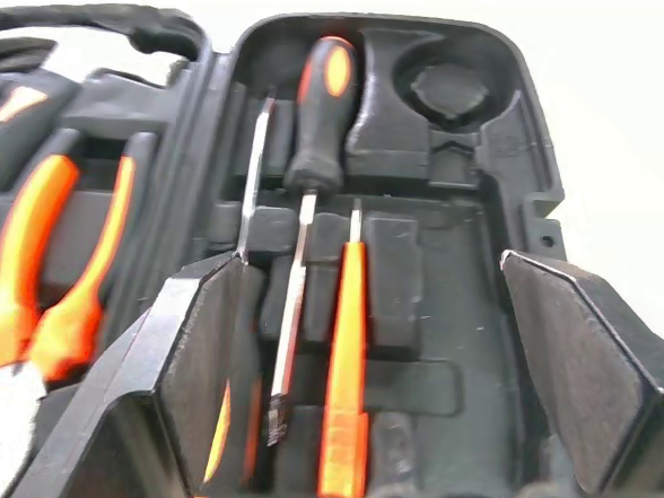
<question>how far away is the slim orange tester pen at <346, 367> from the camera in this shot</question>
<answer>139 millimeters, roughly.</answer>
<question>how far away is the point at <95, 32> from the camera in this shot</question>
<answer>223 millimeters, roughly.</answer>
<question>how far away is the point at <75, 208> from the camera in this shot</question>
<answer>178 millimeters, roughly.</answer>
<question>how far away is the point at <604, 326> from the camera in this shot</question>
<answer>67 millimeters, roughly.</answer>
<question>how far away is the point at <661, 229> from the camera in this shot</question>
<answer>193 millimeters, roughly.</answer>
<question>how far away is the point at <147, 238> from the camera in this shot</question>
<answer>162 millimeters, roughly.</answer>
